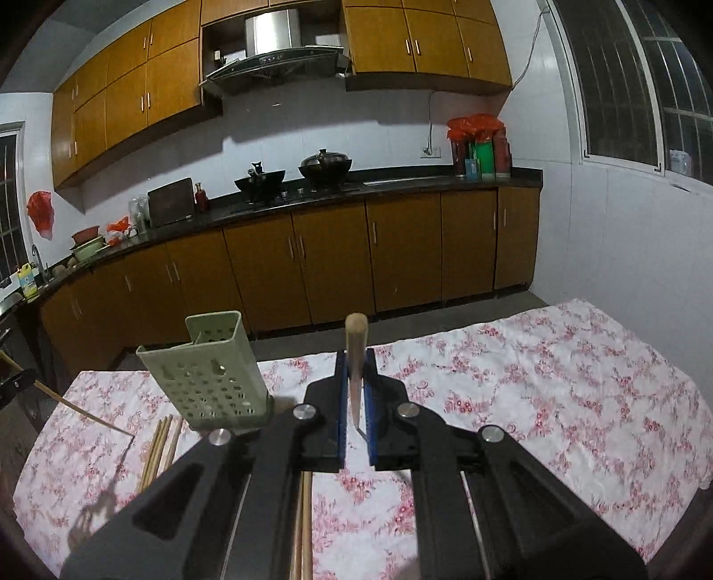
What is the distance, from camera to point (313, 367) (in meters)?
0.405

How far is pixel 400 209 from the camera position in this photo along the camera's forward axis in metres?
1.355

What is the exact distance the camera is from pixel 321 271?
144.2 cm

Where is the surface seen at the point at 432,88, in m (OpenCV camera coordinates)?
(0.550, -1.443, 1.501)

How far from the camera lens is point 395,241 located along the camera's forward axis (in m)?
1.423

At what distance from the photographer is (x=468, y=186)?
4.395 feet

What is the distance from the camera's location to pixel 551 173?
48.66 inches

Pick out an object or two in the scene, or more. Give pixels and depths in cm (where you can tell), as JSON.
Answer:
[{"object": "holder", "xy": [207, 370], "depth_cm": 25.3}, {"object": "white wall", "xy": [624, 277]}]

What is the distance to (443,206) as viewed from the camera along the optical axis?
53.97 inches

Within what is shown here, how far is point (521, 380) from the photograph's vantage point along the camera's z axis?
0.316 meters

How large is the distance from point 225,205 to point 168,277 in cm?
66.8

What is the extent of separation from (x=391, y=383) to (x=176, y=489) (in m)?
0.081

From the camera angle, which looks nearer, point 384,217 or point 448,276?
point 384,217

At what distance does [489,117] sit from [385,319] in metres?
1.648

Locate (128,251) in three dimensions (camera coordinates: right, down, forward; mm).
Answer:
(-1364, -235, 1217)

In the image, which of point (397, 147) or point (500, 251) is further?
point (397, 147)

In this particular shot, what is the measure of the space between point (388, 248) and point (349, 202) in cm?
32.0

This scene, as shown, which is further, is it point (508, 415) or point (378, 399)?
point (508, 415)
